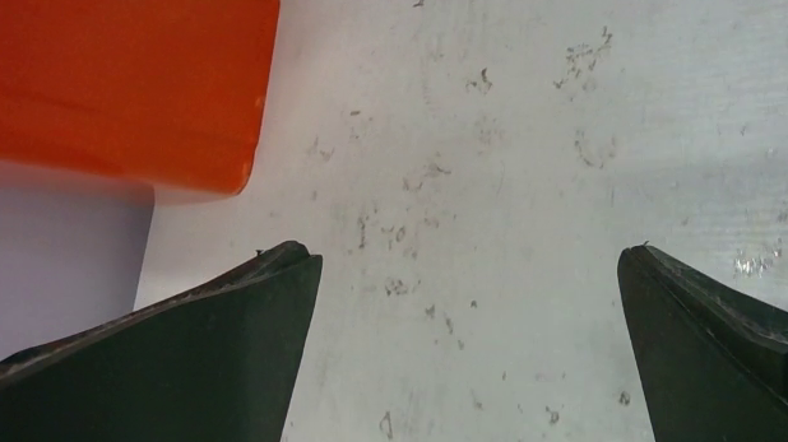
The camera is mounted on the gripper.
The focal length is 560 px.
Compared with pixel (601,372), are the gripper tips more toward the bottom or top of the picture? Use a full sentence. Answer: The gripper tips are closer to the top edge than pixel (601,372).
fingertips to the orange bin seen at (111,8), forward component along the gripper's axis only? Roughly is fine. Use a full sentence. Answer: Depth-wise, along the approach, the orange bin seen at (111,8) lies in front of the fingers by 29 centimeters.
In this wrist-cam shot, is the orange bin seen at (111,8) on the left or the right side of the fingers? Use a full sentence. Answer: In this image, the orange bin seen at (111,8) sits on the gripper's left.
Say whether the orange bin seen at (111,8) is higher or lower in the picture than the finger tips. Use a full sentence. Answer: In the picture, the orange bin seen at (111,8) appears higher than the finger tips.
